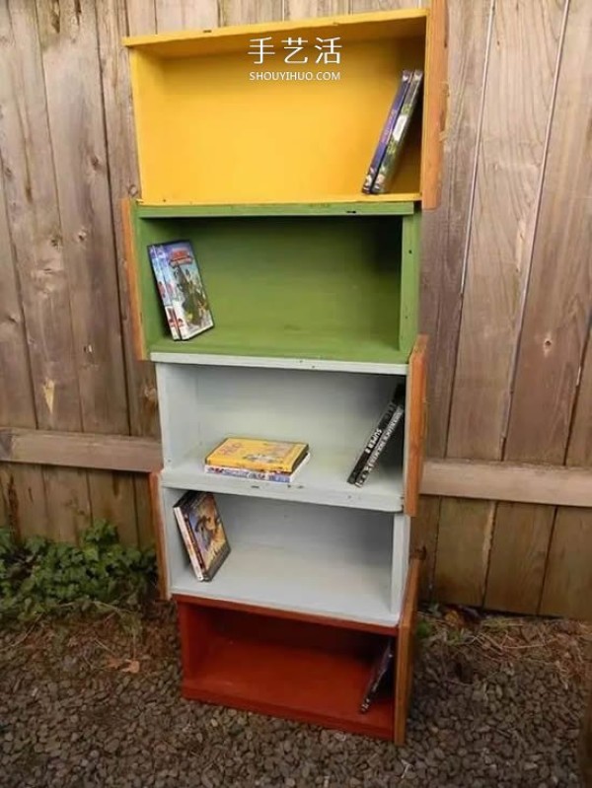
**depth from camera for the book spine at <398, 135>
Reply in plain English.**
Seen from the camera, the book spine at <398, 135> lies at a depth of 4.2 ft.

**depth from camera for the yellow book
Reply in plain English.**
Seen from the camera, the yellow book lies at a depth of 4.9 ft.

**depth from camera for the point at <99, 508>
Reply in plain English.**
Seen from the camera, the point at <99, 508> lies at a depth of 6.5 ft.

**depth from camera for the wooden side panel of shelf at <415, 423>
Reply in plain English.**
Seen from the camera, the wooden side panel of shelf at <415, 423> lies at a depth of 4.4 ft.

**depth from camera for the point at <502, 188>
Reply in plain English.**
Seen from the camera, the point at <502, 188> lies at a depth of 5.1 ft.

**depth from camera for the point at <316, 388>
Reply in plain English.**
Seen from the camera, the point at <316, 388> lies at a depth of 5.1 ft.

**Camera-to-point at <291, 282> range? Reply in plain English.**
The camera is separated from the point at <291, 282> by 4.9 ft.

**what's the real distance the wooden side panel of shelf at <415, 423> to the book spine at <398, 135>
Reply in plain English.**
The direct distance between the wooden side panel of shelf at <415, 423> and the book spine at <398, 135> works out to 1.5 ft.

